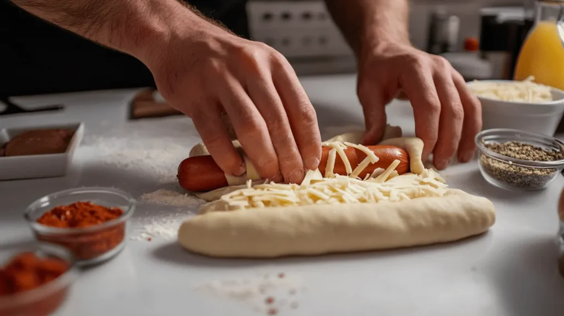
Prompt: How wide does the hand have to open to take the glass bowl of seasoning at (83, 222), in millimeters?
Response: 63 mm

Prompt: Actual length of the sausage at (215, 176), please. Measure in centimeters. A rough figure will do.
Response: 17 cm

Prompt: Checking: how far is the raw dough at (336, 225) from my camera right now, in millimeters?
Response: 397 mm

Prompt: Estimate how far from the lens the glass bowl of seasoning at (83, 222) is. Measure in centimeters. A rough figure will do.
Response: 38 cm

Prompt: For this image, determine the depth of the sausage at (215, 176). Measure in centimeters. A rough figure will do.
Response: 46 cm

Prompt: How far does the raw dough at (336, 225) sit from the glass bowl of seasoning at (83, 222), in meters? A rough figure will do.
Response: 0.16 m

